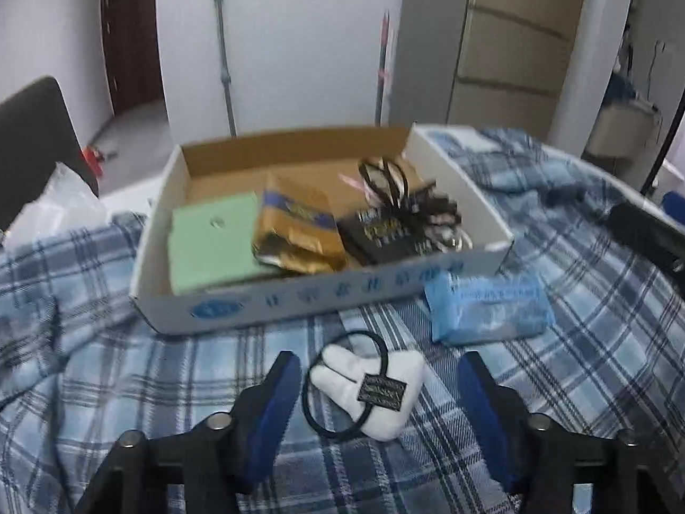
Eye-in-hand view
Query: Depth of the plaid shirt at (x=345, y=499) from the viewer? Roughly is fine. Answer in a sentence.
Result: The distance from the camera to the plaid shirt at (x=345, y=499) comes out to 125 millimeters.
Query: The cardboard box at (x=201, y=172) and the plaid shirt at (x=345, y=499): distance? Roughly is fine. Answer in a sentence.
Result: A straight line from the cardboard box at (x=201, y=172) to the plaid shirt at (x=345, y=499) would be 298 millimeters long.
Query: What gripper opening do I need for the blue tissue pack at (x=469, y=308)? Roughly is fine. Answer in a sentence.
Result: The true width of the blue tissue pack at (x=469, y=308) is 39 millimeters.
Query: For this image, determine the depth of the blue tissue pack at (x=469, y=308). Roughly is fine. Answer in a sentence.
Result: From where the picture was taken, the blue tissue pack at (x=469, y=308) is about 182 millimeters away.
